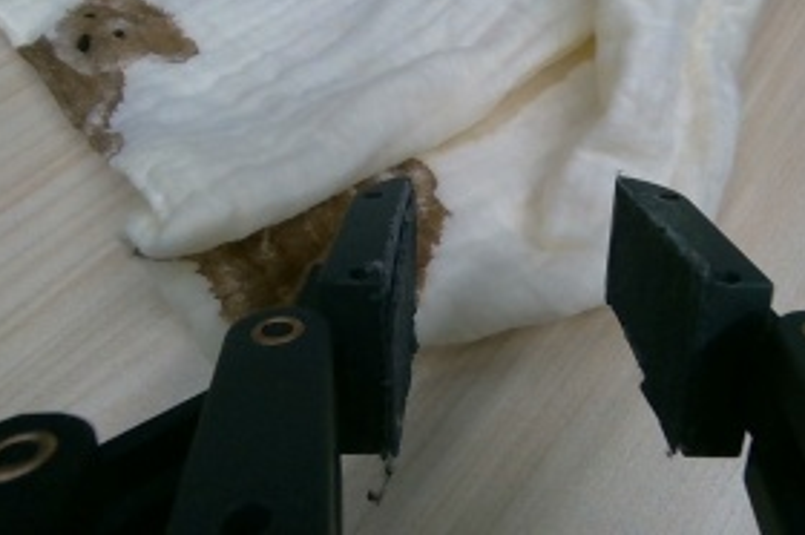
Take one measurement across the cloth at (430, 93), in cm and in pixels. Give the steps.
Actual span: about 17.6 cm
Endpoints: (53, 93), (734, 93)
Span in pixels = 734 - 53 = 681 px
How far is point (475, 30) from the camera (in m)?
0.181
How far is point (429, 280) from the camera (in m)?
0.140
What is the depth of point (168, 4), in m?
0.179
